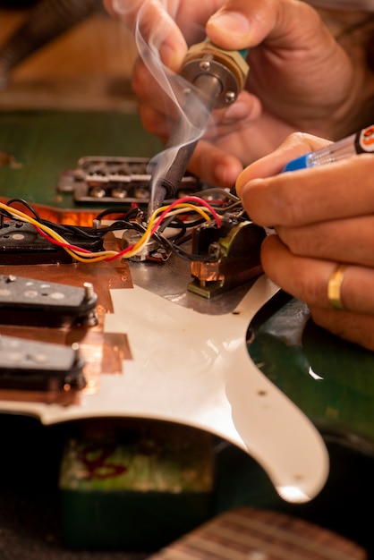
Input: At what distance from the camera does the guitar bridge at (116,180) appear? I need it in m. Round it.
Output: ~0.63 m
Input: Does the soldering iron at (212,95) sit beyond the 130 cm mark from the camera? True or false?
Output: false
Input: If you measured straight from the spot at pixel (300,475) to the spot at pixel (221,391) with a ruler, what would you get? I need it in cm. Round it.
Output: ~5 cm
